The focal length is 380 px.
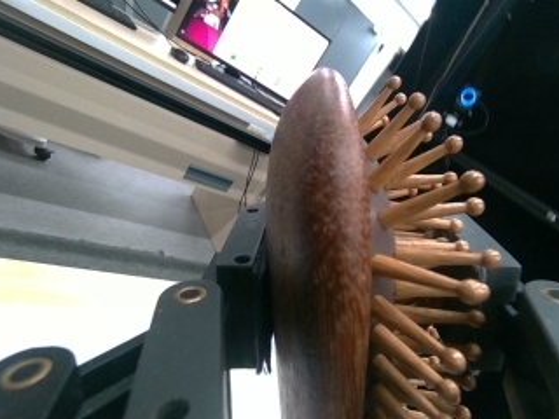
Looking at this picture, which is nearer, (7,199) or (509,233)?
(509,233)

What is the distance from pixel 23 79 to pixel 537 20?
66.61 inches

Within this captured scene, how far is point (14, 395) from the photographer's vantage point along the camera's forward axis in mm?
55

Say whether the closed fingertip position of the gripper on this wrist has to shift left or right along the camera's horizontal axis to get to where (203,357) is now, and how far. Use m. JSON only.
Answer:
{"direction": "left", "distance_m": 0.030}

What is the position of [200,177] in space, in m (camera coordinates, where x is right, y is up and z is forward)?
(-0.333, 0.137, 1.640)

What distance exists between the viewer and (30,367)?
0.196ft

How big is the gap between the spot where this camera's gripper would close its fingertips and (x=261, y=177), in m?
1.638

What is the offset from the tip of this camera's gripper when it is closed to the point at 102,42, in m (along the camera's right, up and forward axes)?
(-0.543, 0.504, 1.054)

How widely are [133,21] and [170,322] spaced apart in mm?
1689

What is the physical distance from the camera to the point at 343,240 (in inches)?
2.60

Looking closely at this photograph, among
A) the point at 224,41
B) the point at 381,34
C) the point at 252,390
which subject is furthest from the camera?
the point at 381,34

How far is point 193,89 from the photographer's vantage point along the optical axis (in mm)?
1358

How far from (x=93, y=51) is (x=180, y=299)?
4.310 ft

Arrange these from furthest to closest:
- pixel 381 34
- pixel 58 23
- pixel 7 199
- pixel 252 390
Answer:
pixel 381 34 > pixel 7 199 > pixel 58 23 > pixel 252 390

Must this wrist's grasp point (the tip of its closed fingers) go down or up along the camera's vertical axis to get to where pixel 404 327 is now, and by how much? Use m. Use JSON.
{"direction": "down", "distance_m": 0.017}

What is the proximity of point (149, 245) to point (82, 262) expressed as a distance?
0.325 meters

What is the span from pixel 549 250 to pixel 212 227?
1.507 meters

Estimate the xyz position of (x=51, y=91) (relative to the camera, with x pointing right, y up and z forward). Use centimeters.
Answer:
(-71.6, 37.2, 124.9)

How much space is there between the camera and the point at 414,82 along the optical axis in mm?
1400

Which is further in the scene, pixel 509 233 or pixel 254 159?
pixel 254 159

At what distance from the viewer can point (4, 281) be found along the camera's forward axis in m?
0.440

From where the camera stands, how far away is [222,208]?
1987 mm

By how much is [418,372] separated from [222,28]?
178.8cm

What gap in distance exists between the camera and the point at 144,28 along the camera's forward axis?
5.172ft

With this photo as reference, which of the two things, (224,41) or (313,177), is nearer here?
(313,177)

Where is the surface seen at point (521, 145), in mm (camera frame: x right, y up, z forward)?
(845, 223, 1254)

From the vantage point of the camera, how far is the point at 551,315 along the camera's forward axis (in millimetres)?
63
